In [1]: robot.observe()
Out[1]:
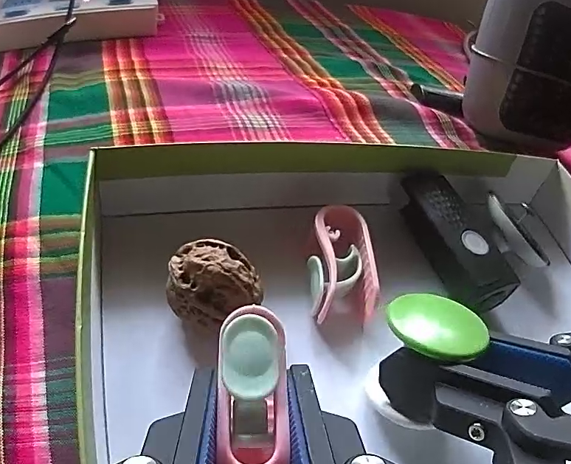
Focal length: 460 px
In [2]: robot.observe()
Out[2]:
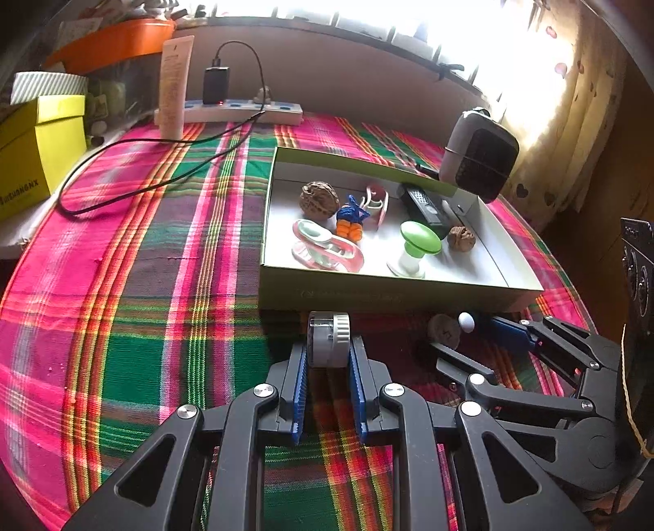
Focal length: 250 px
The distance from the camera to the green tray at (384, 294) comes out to 0.135 m.
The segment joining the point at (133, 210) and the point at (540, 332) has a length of 0.316 m.
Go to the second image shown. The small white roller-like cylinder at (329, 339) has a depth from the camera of 0.106 m.
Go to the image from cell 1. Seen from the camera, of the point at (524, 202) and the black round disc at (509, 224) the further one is the point at (524, 202).
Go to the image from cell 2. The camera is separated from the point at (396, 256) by 0.192 m.
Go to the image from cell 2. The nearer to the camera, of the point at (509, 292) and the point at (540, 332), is the point at (540, 332).
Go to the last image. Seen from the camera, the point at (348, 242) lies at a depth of 0.155 m.
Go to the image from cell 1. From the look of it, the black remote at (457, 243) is 0.176 m from the camera.
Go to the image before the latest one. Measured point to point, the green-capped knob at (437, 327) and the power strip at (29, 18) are 0.334 m apart.
